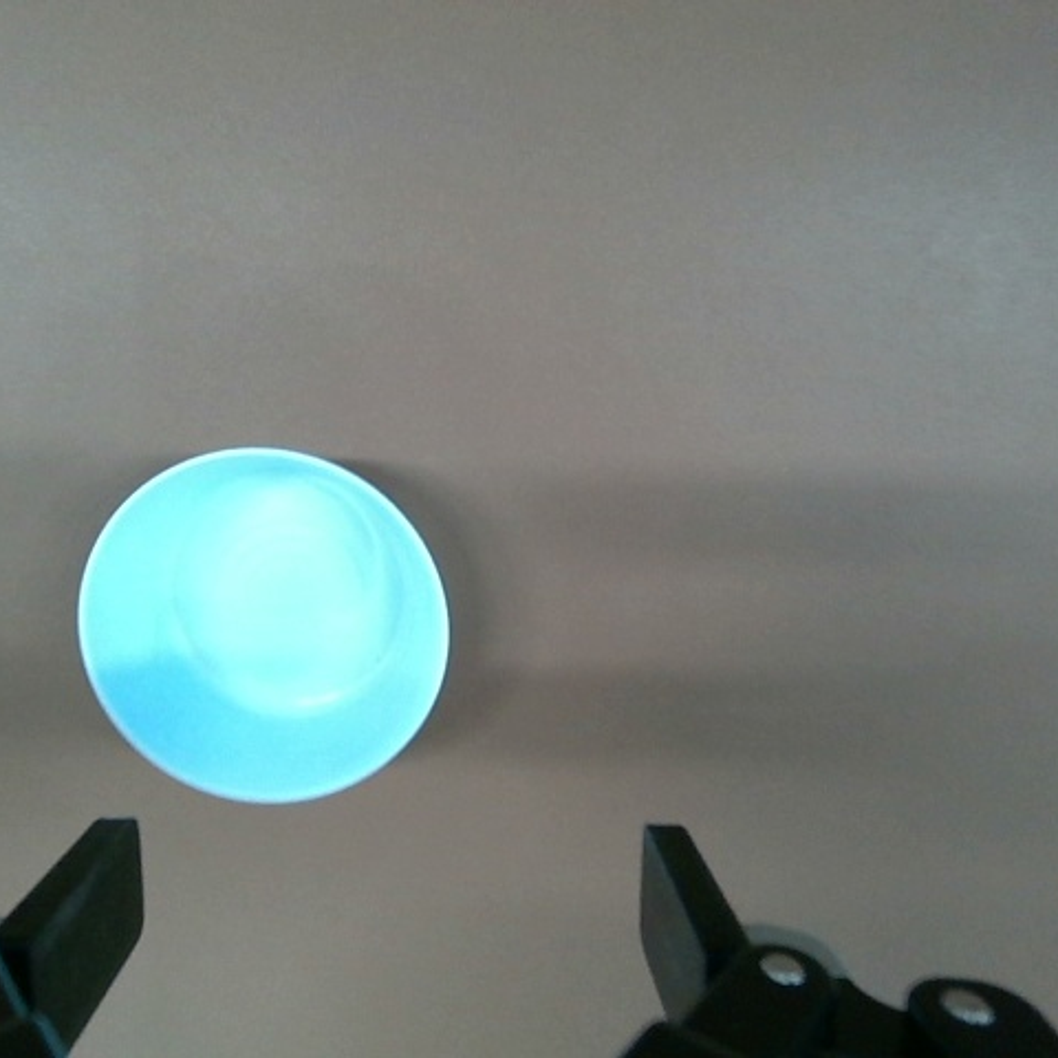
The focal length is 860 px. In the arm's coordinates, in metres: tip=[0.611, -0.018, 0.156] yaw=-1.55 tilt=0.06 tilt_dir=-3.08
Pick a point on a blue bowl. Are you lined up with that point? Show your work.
Blue bowl: at (265, 616)
Where the gripper would land: (419, 637)
Gap right in the image: about -0.057 m
Gap up in the image: about 0.002 m
Image right, in the arm's axes = (cos(yaw), sin(yaw)) = (cos(-1.55), sin(-1.55)) = (0.021, -1.000)
Image up, in the arm's axes = (-sin(yaw), cos(yaw)) = (1.000, 0.021)
Move = gap right * image right + gap up * image up = -0.057 * (0.021, -1.000) + 0.002 * (1.000, 0.021) = (0.001, 0.057) m
New position = tip + move = (0.611, -0.018) + (0.001, 0.057) = (0.612, 0.039) m
Length of the move = sqrt(0.001^2 + 0.057^2) = 0.057 m
Lined up (within 0.02 m)? 0.057 >= 0.02, so no
